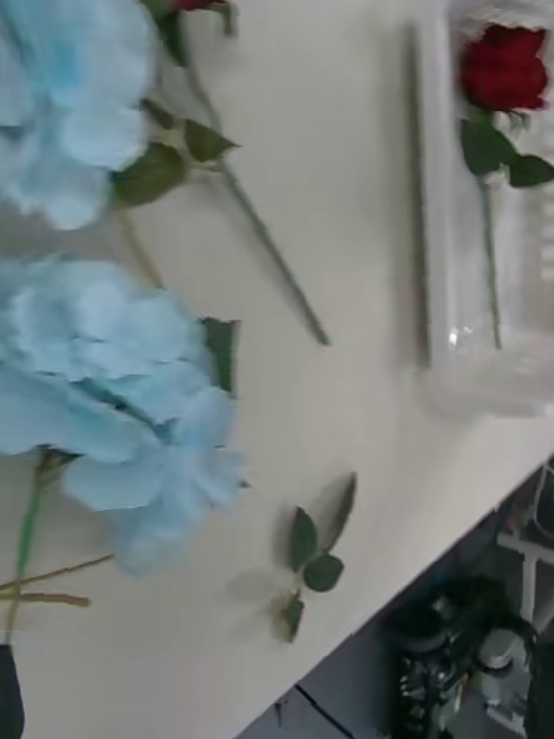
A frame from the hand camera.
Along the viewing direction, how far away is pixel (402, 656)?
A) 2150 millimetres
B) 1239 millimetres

A) 2150 millimetres

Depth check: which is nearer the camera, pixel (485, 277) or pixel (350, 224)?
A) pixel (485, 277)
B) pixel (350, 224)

B) pixel (350, 224)

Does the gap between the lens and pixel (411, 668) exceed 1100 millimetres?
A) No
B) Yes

B) Yes

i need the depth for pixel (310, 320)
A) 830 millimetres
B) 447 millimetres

B) 447 millimetres

